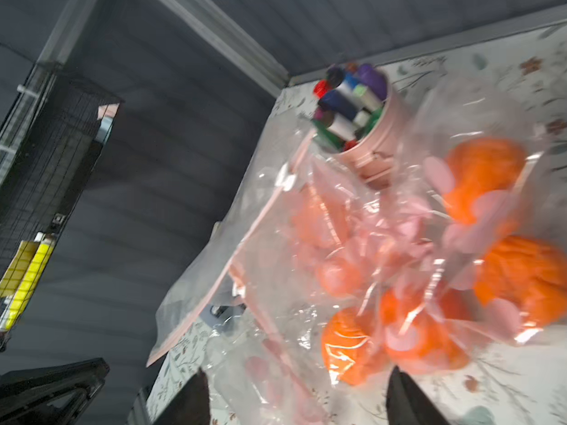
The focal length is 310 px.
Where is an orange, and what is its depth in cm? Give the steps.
Pixel: (524, 273)
Edge pixels: (516, 305), (551, 245)
Size in the image = √((551 − 516)² + (305 − 245)²) = 69 px
True size ≈ 4.8 cm
Distance from the camera = focal length × true size ÷ size in the image = 310 × 4.8 ÷ 69 = 21.6 cm
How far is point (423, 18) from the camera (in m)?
0.434
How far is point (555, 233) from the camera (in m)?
0.250
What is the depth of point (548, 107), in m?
0.287
